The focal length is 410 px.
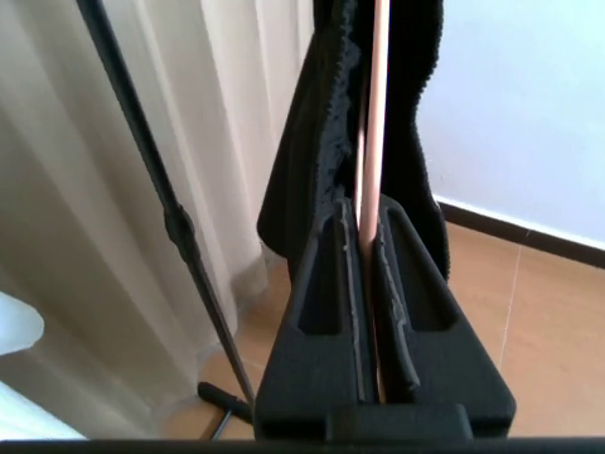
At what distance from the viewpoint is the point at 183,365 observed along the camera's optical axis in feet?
3.613

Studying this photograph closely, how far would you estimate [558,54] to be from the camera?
3.415 feet

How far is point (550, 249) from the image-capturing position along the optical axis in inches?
58.69

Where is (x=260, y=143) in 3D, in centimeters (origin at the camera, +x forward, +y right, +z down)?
(105.5, -10.5, -21.2)

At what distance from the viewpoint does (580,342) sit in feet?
4.173

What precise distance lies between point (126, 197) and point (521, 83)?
1.074m

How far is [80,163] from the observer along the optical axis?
62.9cm

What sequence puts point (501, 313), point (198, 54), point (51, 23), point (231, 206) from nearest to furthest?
point (51, 23) < point (198, 54) < point (231, 206) < point (501, 313)

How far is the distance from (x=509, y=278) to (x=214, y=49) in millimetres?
1260

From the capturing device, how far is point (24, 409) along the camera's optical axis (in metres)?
0.538

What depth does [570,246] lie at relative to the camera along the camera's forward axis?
4.685 ft

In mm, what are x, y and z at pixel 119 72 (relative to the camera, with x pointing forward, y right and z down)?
(388, -167, -141)

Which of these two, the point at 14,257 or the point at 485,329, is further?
the point at 485,329

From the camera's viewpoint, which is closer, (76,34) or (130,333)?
(76,34)

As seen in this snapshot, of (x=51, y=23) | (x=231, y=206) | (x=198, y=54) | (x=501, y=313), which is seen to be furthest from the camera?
(x=501, y=313)

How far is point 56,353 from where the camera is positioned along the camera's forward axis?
717 millimetres

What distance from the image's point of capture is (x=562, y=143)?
1.194 metres

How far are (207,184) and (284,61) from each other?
346 mm

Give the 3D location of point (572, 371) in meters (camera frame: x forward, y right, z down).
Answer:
(1.214, 0.834, 0.446)

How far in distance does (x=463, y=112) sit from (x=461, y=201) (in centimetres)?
37.2

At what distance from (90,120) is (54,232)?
0.582ft

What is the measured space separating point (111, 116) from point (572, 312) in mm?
1475

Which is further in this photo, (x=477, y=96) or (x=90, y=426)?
(x=477, y=96)
